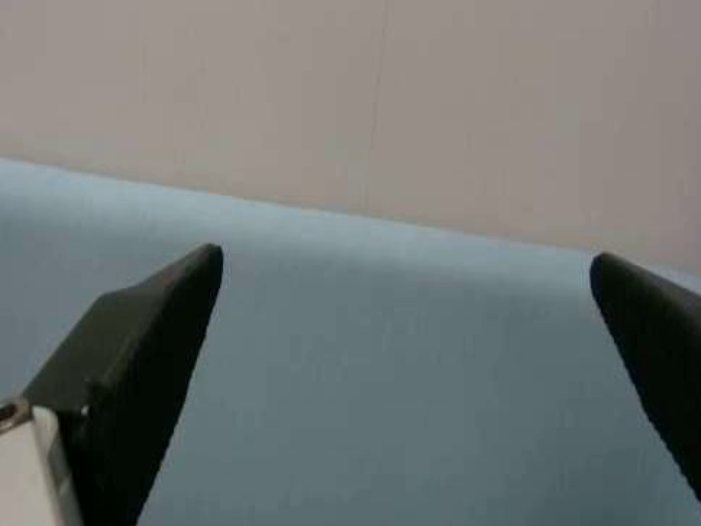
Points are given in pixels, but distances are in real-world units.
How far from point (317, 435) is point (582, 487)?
42.5 centimetres

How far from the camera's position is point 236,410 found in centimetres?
67.7

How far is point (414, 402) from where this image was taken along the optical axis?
2.273ft

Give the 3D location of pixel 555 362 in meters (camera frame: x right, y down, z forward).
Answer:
(0.308, 0.112, 0.690)

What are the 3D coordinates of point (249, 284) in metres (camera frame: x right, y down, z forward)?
(-0.133, 0.022, 0.628)

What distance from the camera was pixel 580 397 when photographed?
69.8 centimetres

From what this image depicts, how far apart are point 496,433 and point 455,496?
0.326 feet

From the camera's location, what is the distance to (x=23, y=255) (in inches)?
25.47

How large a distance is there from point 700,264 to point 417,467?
543 mm

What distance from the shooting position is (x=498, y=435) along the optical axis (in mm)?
710

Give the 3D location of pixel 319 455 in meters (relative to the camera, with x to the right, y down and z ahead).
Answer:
(-0.046, 0.216, 0.701)

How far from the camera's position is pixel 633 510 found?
730mm

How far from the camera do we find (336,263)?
2.100ft

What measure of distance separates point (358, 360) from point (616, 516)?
0.469 m

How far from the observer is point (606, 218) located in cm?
74.0

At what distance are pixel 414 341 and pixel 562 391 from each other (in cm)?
24.1

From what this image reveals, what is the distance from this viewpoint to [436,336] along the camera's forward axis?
665 millimetres

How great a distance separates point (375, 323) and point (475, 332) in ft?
0.496
